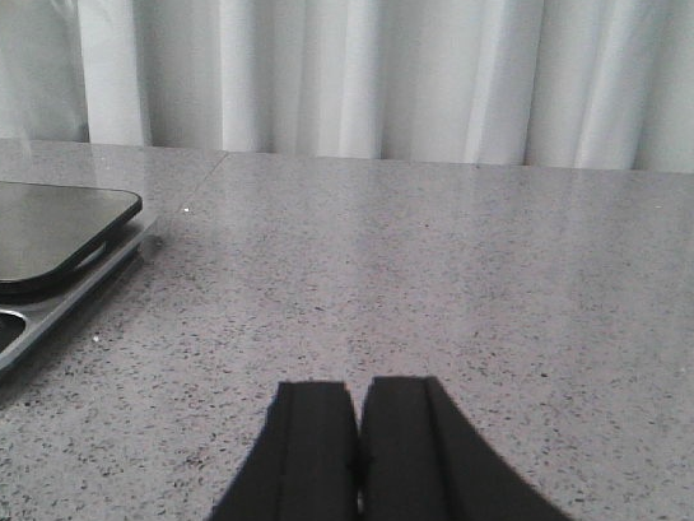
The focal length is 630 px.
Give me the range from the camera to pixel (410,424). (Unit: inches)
3.7 inches
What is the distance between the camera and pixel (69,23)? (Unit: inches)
26.9 inches
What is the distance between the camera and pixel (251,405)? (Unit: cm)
27.3 centimetres
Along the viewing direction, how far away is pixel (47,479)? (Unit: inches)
9.0 inches
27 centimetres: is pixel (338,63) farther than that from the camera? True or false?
true
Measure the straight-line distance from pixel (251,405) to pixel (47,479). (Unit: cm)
8.2 centimetres
